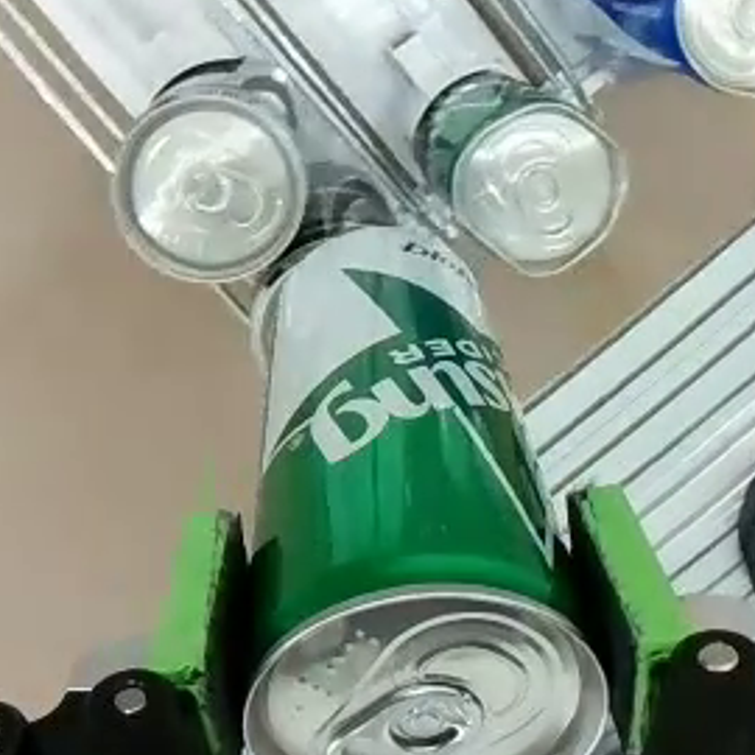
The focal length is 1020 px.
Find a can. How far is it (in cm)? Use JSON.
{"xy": [429, 686], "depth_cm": 12.2}
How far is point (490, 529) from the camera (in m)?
0.131
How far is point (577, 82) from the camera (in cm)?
43.0
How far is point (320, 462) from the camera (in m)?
0.149
